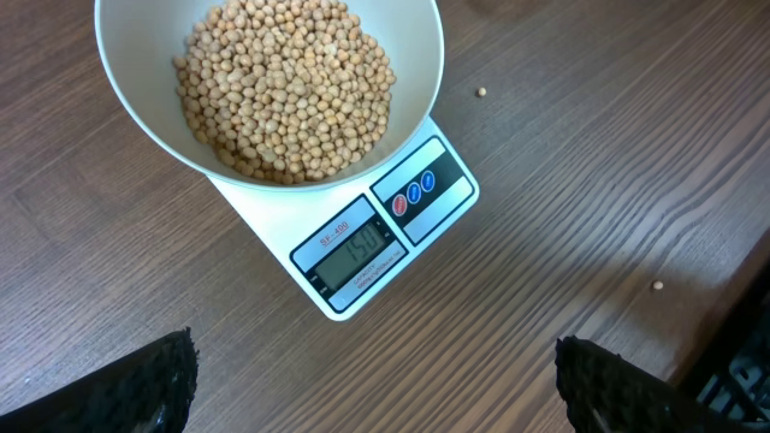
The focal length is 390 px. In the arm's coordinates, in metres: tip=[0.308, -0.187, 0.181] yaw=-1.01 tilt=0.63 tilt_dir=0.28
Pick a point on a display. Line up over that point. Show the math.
Display: at (362, 247)
Going straight down, the gripper lands at: (332, 302)
Offset right in the picture ≈ 0.020 m
Offset up in the picture ≈ 0.038 m
Picture right, in the arm's axes = (cos(yaw), sin(yaw)) = (cos(-1.01), sin(-1.01)) = (0.532, -0.847)
Picture up, in the arm's axes = (-sin(yaw), cos(yaw)) = (0.847, 0.532)
Move = offset right × picture right + offset up × picture up = 0.020 × (0.532, -0.847) + 0.038 × (0.847, 0.532) = (0.043, 0.003) m
Target = tip + move = (0.308, -0.187) + (0.043, 0.003) = (0.351, -0.184) m
Distance to move = √(0.043² + 0.003²) = 0.043 m
Lined up before the move (within 0.02 m)? 0.043 ≥ 0.02, so no
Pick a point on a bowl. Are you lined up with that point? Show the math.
Bowl: at (142, 25)
Going straight down, the gripper lands at: (332, 302)
Offset right in the picture ≈ -0.107 m
Offset up in the picture ≈ 0.145 m
Picture right, in the arm's axes = (cos(yaw), sin(yaw)) = (cos(-1.01), sin(-1.01)) = (0.532, -0.847)
Picture up, in the arm's axes = (-sin(yaw), cos(yaw)) = (0.847, 0.532)
Move = offset right × picture right + offset up × picture up = -0.107 × (0.532, -0.847) + 0.145 × (0.847, 0.532) = (0.066, 0.168) m
Target = tip + move = (0.308, -0.187) + (0.066, 0.168) = (0.374, -0.019) m
Distance to move = √(0.066² + 0.168²) = 0.180 m
Lined up (within 0.02 m)? 0.180 ≥ 0.02, so no
